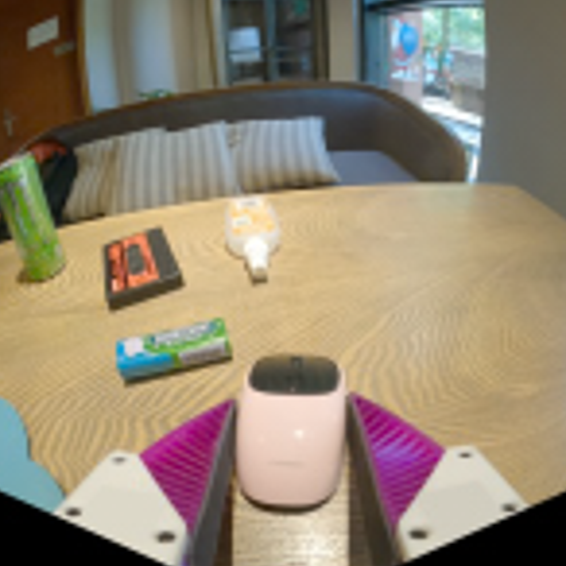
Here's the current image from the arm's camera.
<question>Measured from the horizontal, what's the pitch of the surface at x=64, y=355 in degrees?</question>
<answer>~0 deg</answer>
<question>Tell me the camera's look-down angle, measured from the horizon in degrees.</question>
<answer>~37 deg</answer>
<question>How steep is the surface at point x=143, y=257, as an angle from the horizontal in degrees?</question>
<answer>~2 deg</answer>
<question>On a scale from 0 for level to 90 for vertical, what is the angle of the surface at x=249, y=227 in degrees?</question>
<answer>~2 deg</answer>
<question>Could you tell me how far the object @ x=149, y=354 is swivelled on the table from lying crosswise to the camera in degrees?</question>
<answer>~18 deg</answer>
